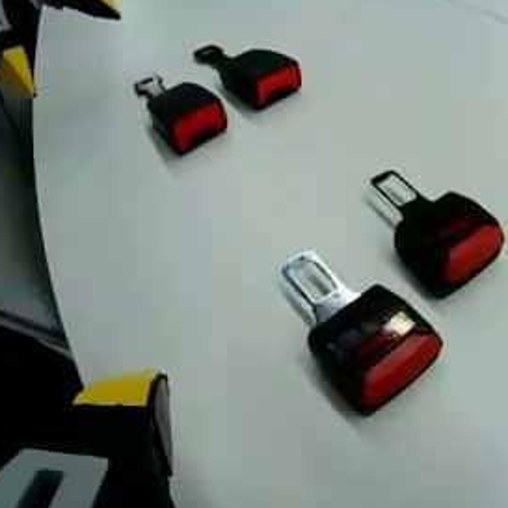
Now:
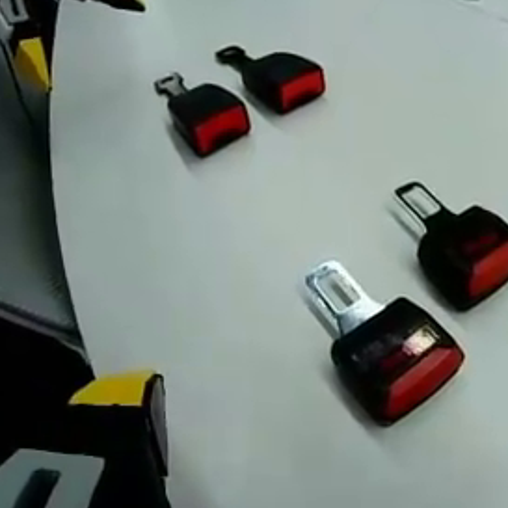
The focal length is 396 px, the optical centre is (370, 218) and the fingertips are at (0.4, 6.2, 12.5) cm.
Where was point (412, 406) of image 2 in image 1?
[391, 395]
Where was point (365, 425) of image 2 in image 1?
[345, 415]
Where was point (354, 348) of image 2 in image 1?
[330, 337]
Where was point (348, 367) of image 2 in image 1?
[325, 356]
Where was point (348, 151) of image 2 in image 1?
[325, 144]
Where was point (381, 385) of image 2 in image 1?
[358, 372]
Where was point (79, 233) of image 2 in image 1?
[62, 236]
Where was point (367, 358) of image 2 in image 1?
[343, 346]
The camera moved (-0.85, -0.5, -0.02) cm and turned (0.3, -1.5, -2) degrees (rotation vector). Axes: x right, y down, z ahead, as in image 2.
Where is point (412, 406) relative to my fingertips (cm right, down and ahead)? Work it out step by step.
In image 1: (391, 395)
Lens distortion: too large to triangulate
Estimated depth: about 17.3 cm
Right of the camera: about 2.0 cm
Down from the camera: about 9.0 cm
From the fingertips = (right, down, depth) - fingertips = (2.0, 9.0, 17.3) - (0.4, 6.2, 12.5) = (1.6, 2.8, 4.8) cm
Between the fingers? no
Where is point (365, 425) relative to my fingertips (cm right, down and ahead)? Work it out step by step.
In image 1: (345, 415)
Lens distortion: too large to triangulate
Estimated depth: about 17.6 cm
Right of the camera: about -0.3 cm
Down from the camera: about 10.2 cm
From the fingertips = (right, down, depth) - fingertips = (-0.3, 10.2, 17.6) - (0.4, 6.2, 12.5) = (-0.7, 4.0, 5.1) cm
Between the fingers? no
